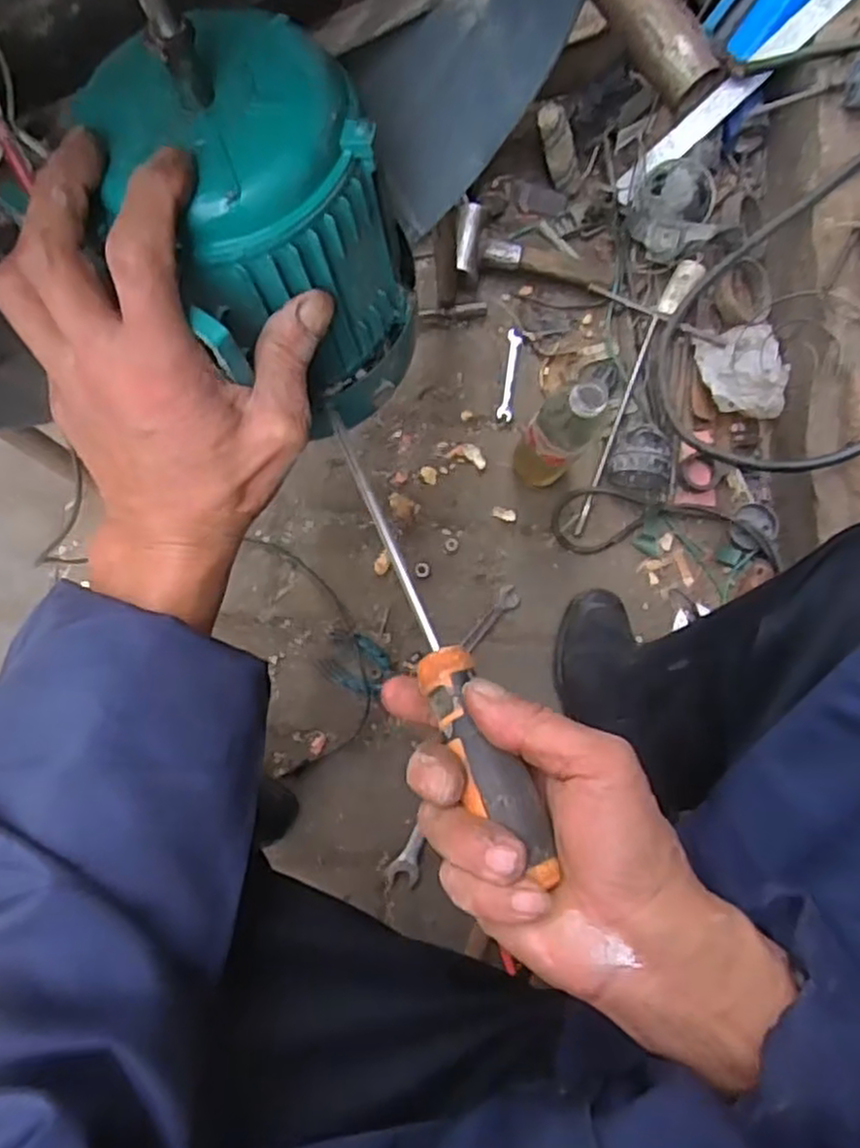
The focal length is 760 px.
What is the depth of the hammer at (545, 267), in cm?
91.3
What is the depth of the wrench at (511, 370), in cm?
91.3
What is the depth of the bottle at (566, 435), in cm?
78.8
